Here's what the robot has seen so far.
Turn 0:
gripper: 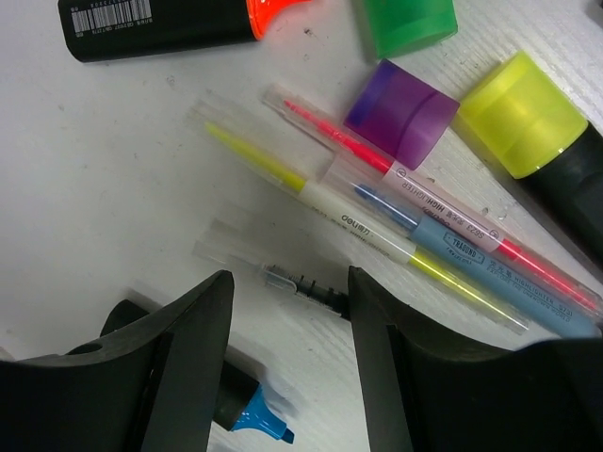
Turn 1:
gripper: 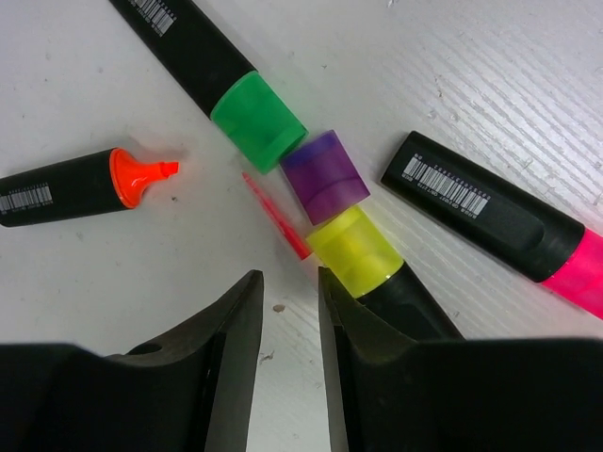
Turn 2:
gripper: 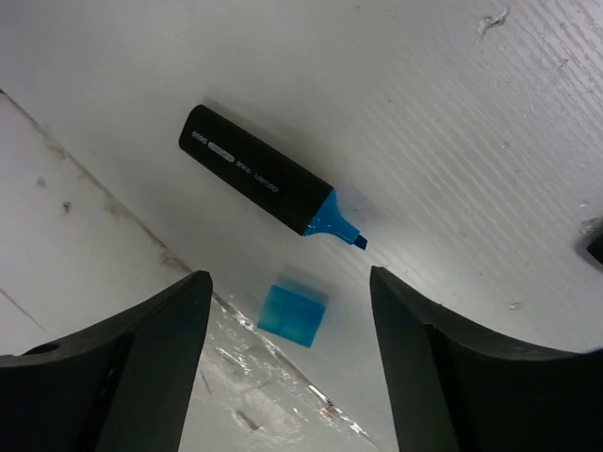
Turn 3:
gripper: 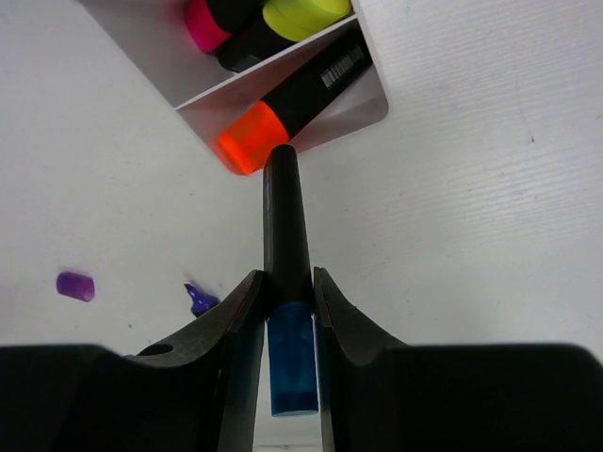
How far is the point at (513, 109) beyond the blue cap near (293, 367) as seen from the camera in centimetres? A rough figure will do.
12
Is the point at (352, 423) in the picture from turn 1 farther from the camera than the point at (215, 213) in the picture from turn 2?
Nope.
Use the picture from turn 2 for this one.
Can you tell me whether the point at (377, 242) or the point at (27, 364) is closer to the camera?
point at (27, 364)
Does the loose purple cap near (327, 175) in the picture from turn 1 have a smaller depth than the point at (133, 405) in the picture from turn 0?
Nope.
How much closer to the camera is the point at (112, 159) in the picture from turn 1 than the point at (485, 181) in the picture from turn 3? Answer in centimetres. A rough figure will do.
10
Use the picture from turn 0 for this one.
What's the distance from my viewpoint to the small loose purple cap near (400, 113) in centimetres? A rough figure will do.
12
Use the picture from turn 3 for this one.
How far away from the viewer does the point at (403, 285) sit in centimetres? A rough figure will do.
31
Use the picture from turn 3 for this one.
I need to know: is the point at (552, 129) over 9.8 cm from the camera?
Yep.
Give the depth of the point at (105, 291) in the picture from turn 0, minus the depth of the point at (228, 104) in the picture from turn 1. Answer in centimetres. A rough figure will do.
3
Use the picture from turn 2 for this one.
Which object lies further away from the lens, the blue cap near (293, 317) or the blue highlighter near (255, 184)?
blue cap
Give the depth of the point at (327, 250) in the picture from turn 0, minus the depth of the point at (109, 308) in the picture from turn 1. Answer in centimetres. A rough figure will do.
-4
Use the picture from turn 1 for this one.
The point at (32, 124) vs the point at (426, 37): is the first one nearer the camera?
Nope.
